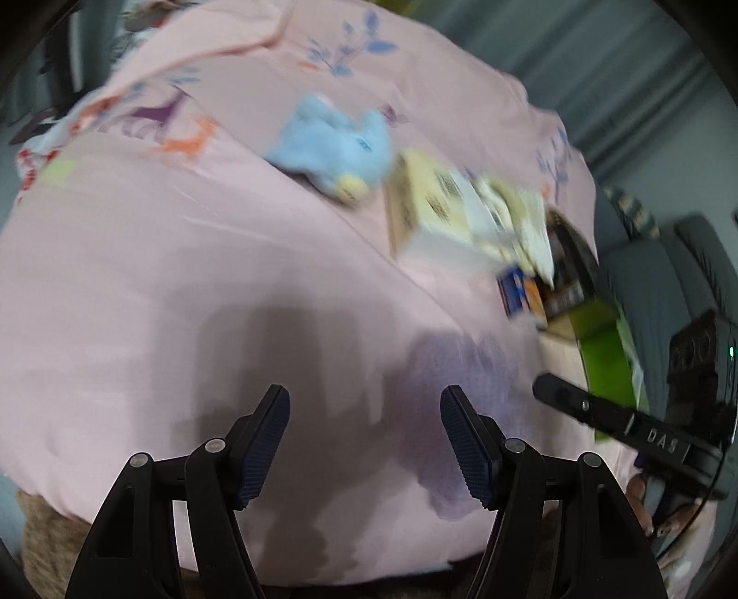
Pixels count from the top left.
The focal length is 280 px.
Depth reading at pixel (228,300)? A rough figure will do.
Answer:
15 centimetres.
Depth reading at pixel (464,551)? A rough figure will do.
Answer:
14 centimetres.
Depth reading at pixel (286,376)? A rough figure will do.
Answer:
15 centimetres.
